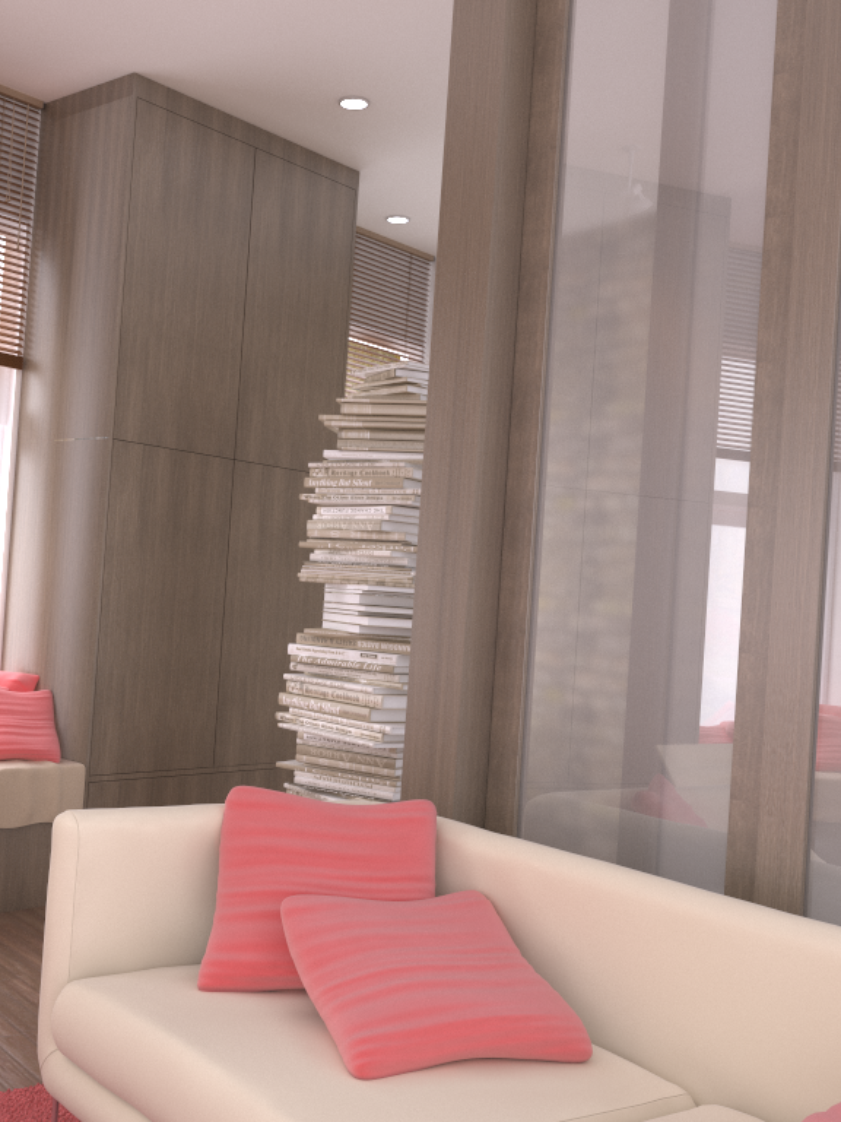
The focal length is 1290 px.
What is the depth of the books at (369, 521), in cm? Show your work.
Edge pixels: (309, 520), (417, 525)
Physical size ≈ 38.5 cm
Apparent size = √((417 - 309)² + (525 - 520)²) = 108 px
Depth = focal length × physical size / apparent size = 1290 × 38.5 / 108 = 459.9 cm
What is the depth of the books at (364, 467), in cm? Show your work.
Edge pixels: (308, 468), (421, 468)
Physical size ≈ 40.1 cm
Apparent size = 421 - 308 = 113 px
Depth = focal length × physical size / apparent size = 1290 × 40.1 / 113 = 457.8 cm
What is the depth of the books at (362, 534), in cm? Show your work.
Edge pixels: (307, 531), (417, 538)
Physical size ≈ 39.4 cm
Apparent size = √((417 - 307)² + (538 - 531)²) = 110 px
Depth = focal length × physical size / apparent size = 1290 × 39.4 / 110 = 462.1 cm
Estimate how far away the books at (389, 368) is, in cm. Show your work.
Edge pixels: (349, 370), (427, 366)
Physical size ≈ 27.8 cm
Apparent size = √((427 - 349)² + (370 - 366)²) = 78 px
Depth = focal length × physical size / apparent size = 1290 × 27.8 / 78 = 459.8 cm
